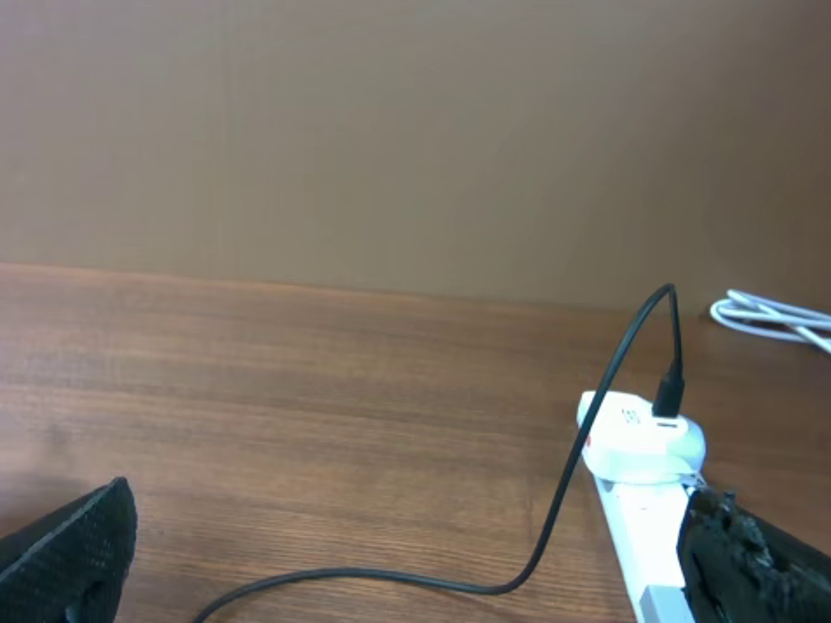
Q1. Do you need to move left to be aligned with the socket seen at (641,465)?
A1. nope

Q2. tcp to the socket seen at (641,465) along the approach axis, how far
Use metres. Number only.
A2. 0.199

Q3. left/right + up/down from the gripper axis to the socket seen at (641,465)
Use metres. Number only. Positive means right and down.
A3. 0.139, 0.156

